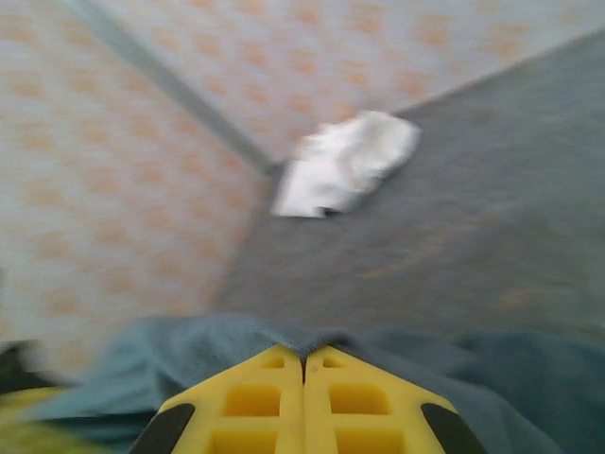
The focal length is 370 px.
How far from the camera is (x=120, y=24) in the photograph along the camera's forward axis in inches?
28.16

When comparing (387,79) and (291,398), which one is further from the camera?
(387,79)

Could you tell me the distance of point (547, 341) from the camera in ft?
0.86

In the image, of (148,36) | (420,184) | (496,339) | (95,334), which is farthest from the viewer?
(148,36)

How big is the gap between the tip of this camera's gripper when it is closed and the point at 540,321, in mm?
281

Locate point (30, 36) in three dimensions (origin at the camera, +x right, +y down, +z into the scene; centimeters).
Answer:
(-48.3, -32.9, 64.3)

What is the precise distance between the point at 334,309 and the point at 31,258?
0.51 m

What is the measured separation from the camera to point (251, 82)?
28.26 inches

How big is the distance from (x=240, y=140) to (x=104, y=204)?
1.085 ft

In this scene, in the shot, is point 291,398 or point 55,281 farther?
point 55,281

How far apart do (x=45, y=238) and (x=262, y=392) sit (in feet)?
2.30

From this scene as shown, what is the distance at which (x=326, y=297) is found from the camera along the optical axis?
49.0 cm

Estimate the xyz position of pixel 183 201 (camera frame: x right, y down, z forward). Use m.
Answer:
(-0.262, -0.047, 0.789)

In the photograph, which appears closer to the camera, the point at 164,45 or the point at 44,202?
the point at 44,202

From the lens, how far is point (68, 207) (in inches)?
25.52

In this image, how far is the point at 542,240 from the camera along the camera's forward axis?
332mm

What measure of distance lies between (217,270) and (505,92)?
2.080 feet

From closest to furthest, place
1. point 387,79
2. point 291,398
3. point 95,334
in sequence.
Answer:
point 291,398
point 387,79
point 95,334

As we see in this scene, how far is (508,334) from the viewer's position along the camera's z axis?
28.4 cm

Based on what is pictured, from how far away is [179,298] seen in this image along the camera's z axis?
29.91 inches

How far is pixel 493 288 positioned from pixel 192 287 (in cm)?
61.0

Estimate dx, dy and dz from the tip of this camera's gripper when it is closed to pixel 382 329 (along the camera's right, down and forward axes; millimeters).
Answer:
(82, 79, 306)

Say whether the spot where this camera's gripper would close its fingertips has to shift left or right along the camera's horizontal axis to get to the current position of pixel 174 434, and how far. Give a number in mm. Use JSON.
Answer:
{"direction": "left", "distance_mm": 21}

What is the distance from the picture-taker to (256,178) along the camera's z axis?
0.92m

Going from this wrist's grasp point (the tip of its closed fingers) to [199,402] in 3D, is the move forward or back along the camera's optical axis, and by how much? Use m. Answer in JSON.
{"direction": "back", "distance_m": 0.029}

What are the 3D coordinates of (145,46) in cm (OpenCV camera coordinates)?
(-32.7, -35.9, 74.3)

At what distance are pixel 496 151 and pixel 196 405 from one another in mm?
452
